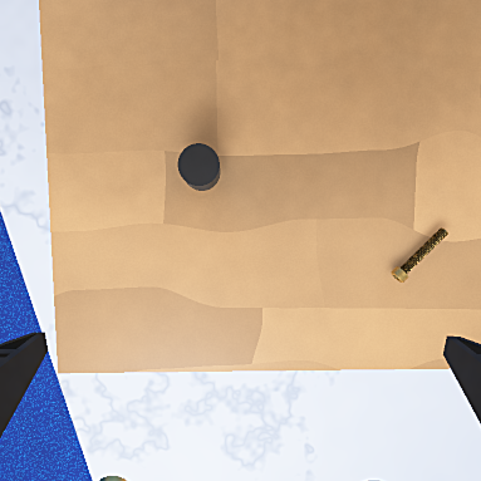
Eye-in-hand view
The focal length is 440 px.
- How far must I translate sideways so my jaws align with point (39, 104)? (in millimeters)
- Left 98 mm
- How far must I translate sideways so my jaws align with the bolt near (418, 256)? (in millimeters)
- Right 85 mm
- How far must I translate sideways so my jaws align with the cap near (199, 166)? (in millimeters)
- Left 20 mm
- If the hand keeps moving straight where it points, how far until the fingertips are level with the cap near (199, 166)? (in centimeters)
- ~9.0 cm
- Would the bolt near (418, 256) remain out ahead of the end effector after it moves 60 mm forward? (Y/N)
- Y
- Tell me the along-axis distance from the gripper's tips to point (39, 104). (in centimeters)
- ~12.1 cm
